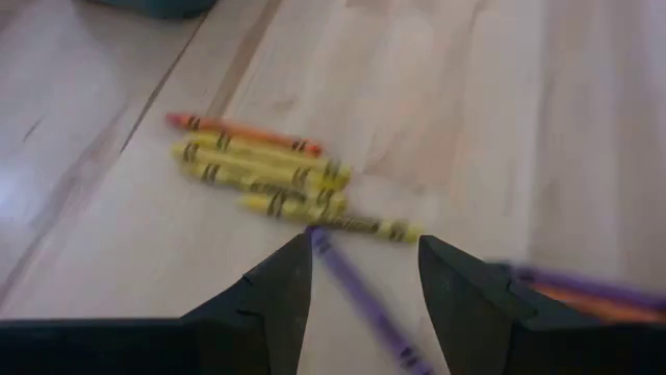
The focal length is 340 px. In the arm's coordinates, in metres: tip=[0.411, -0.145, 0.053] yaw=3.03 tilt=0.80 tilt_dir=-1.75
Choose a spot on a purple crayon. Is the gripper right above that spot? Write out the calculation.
Purple crayon: pixel (358, 295)
Spot straight below the gripper: (350, 282)
Offset right in the picture ≈ 0.004 m
Offset up in the picture ≈ -0.006 m
Picture right, in the arm's axes = (cos(yaw), sin(yaw)) = (cos(3.03), sin(3.03)) = (-0.994, 0.111)
Picture up, in the arm's axes = (-sin(yaw), cos(yaw)) = (-0.111, -0.994)
Move = offset right × picture right + offset up × picture up = 0.004 × (-0.994, 0.111) + (-0.006) × (-0.111, -0.994) = (-0.003, 0.006) m
Target = tip + move = (0.411, -0.145) + (-0.003, 0.006) = (0.408, -0.139) m
Distance to move = √((-0.003)² + 0.006²) = 0.007 m
Lined up (within 0.02 m)? 0.007 < 0.02, so yes
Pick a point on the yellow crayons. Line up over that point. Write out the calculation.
Yellow crayons: pixel (264, 171)
Spot straight below the gripper: (350, 282)
Offset right in the picture ≈ -0.043 m
Offset up in the picture ≈ 0.055 m
Picture right, in the arm's axes = (cos(yaw), sin(yaw)) = (cos(3.03), sin(3.03)) = (-0.994, 0.111)
Picture up, in the arm's axes = (-sin(yaw), cos(yaw)) = (-0.111, -0.994)
Move = offset right × picture right + offset up × picture up = -0.043 × (-0.994, 0.111) + 0.055 × (-0.111, -0.994) = (0.037, -0.059) m
Target = tip + move = (0.411, -0.145) + (0.037, -0.059) = (0.448, -0.204) m
Distance to move = √(0.037² + (-0.059)²) = 0.070 m
Lined up before the move (within 0.02 m)? 0.070 ≥ 0.02, so no
